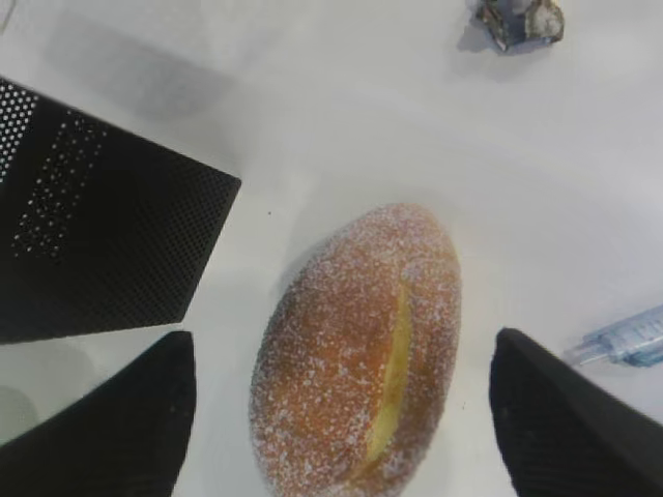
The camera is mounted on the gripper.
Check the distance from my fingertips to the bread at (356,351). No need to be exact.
3 centimetres
